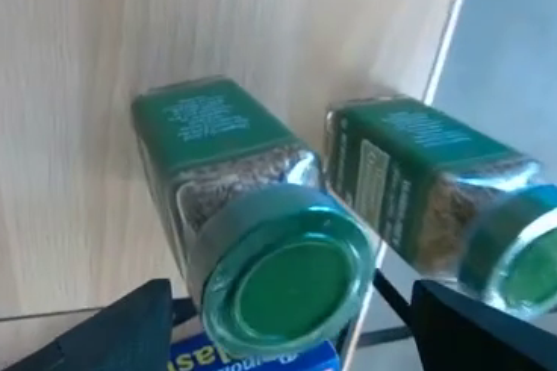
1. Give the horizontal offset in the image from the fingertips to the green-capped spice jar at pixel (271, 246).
5 millimetres to the left.
